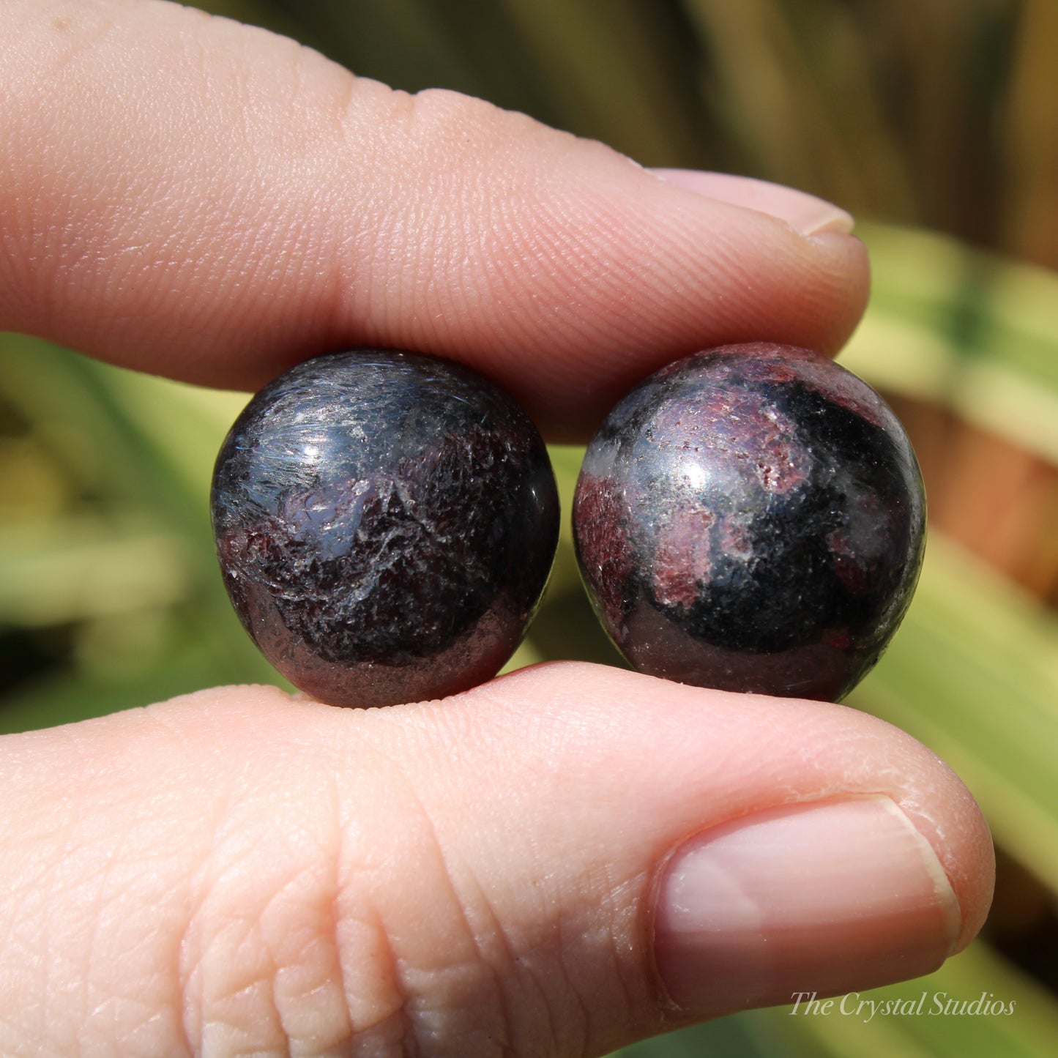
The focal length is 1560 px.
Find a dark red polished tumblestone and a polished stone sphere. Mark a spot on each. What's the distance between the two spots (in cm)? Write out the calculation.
Dark red polished tumblestone: at (751, 523), depth ≈ 7.4 cm
Polished stone sphere: at (383, 527), depth ≈ 7.5 cm
Offset in the image plane ≈ 1.8 cm
Depth offset = 7.5 - 7.4 = 0.1 cm
Distance = sqrt(offset in the image plane^2 + depth offset^2) = sqrt(1.8^2 + 0.1^2) = 1.8 cm
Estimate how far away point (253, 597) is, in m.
0.078
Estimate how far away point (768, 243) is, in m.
0.088
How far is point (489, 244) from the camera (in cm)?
8.8
